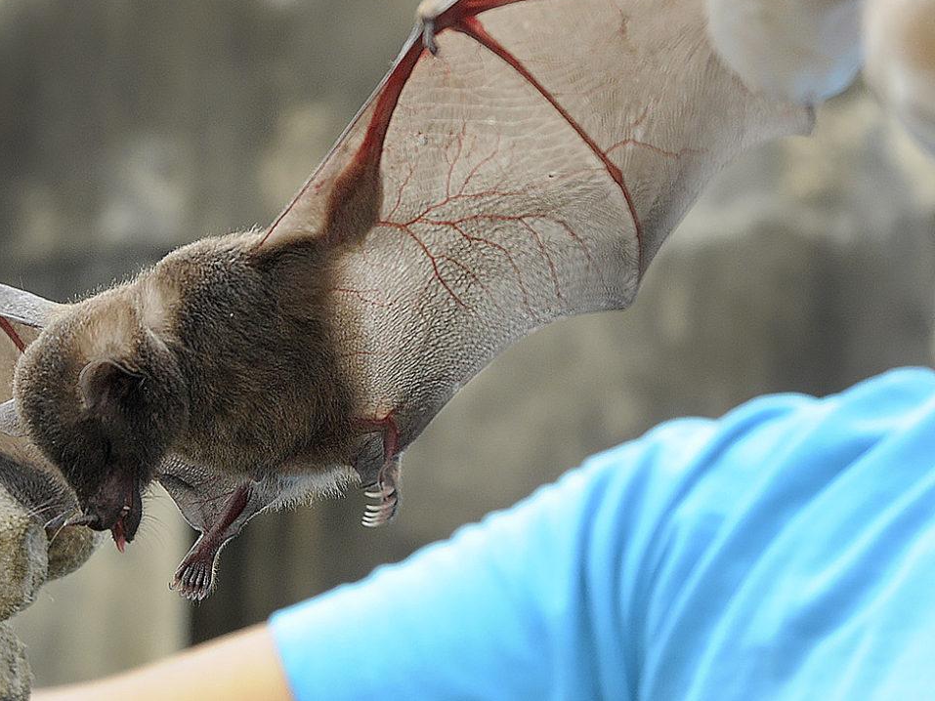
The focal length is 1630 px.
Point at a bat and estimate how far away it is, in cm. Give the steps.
Pixel: (363, 268)
Edge pixels: (7, 480), (714, 55)
Apparent size = sqrt((714 - 7)**2 + (480 - 55)**2) = 825 px
Physical size ~ 13.0 cm
Depth = focal length * physical size / apparent size = 1630 * 13.0 / 825 = 25.7 cm
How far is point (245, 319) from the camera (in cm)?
25.8
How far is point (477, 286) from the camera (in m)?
0.26
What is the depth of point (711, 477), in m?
0.30
